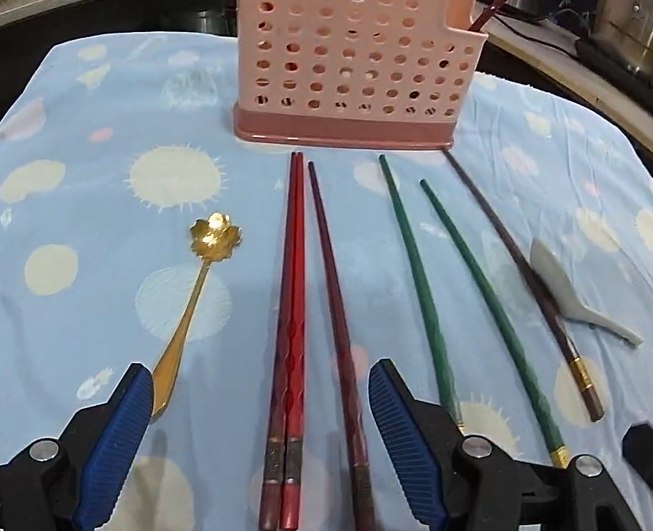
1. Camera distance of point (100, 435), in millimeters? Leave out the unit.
73
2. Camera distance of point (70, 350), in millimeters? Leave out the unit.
163
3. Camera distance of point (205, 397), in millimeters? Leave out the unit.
167
